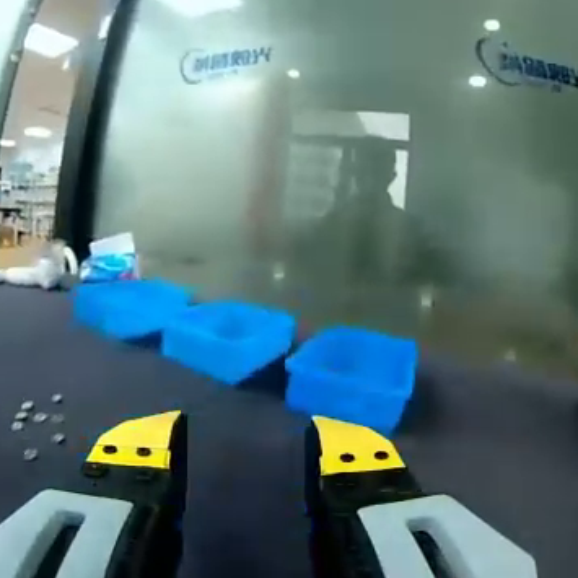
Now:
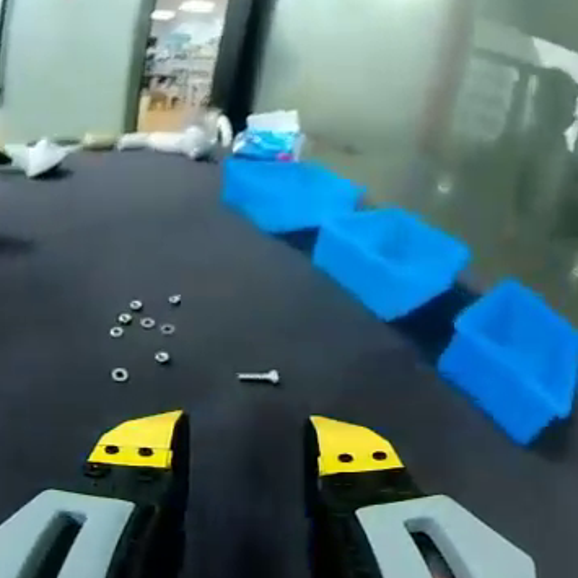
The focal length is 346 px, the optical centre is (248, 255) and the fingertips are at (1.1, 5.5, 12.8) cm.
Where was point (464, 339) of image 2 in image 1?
[301, 376]
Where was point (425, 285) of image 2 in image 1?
[264, 349]
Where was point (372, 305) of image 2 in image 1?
[219, 375]
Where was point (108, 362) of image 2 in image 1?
[16, 448]
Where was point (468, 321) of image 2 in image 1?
[300, 362]
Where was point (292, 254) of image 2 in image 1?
[143, 354]
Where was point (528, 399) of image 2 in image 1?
[374, 399]
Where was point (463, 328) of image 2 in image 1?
[297, 368]
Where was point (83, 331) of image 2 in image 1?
out of view
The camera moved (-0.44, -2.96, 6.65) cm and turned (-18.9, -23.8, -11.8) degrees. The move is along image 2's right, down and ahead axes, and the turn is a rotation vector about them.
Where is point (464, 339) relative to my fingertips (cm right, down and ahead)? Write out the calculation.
Match in image 1: (301, 376)
Lens distortion: too large to triangulate
Depth by eye: about 21.8 cm
Right of the camera: about 16.2 cm
Down from the camera: about 6.3 cm
Offset = (right, down, depth) - fingertips = (16.2, 6.3, 21.8) - (1.1, 5.5, 12.8) = (15.1, 0.8, 9.0) cm
Between the fingers? no
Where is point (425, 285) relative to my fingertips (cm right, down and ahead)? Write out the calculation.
Match in image 1: (264, 349)
Lens distortion: noticeable, but triangulation still works here
Without the rotation = (264, 349) rotated by (18.9, 23.8, 11.8) degrees = (407, 252)
Parallax in y = 252 - 285 = -33 px
Pixels from centre = 252 - 255 = -3 px
Depth = (focal length * move down - pixels from centre * move ahead) / parallax = (346 * (-2.96) - (-3) * 6.65) / (-33) = (-1024.16 - (-19.95)) / (-33) = -1004.21 / (-33) = 30.4 cm
Right of the camera: about 17.2 cm
Down from the camera: about 2.9 cm
Offset = (right, down, depth) - fingertips = (17.2, 2.9, 30.4) - (1.1, 5.5, 12.8) = (16.1, -2.6, 17.6) cm
Between the fingers? no
